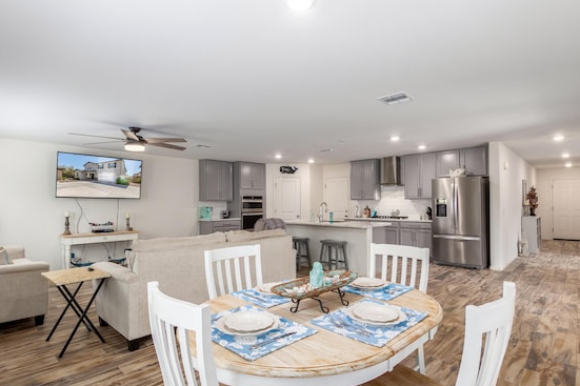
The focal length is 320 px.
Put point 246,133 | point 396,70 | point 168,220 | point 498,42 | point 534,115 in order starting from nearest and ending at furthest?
point 498,42 < point 396,70 < point 534,115 < point 246,133 < point 168,220

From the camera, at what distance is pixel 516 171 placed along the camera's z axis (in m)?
7.06

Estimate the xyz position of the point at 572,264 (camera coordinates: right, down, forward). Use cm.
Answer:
(559, 142, 621)

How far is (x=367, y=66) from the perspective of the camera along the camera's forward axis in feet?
8.30

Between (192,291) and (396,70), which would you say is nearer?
(396,70)

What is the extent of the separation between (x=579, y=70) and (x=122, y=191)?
22.6ft

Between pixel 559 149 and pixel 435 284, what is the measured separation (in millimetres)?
4389

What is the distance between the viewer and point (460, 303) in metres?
3.94

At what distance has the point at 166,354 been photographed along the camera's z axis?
1129 mm

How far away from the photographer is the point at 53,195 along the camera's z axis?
19.3 feet

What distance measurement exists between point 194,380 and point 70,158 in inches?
238

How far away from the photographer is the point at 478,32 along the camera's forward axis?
1.98 m

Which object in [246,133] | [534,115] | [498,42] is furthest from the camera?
[246,133]

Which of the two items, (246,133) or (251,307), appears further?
(246,133)

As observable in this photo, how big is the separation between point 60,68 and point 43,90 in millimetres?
693

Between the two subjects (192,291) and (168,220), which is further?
(168,220)

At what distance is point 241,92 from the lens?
10.3ft

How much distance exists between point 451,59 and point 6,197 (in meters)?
6.65

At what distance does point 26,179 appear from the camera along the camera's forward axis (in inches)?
222

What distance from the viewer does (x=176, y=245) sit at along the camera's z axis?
3254 millimetres

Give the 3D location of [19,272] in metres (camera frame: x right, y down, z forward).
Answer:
(-2.77, 0.82, 3.42)

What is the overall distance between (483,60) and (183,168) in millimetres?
6521

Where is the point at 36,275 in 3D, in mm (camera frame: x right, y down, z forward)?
(-2669, 867, 3503)
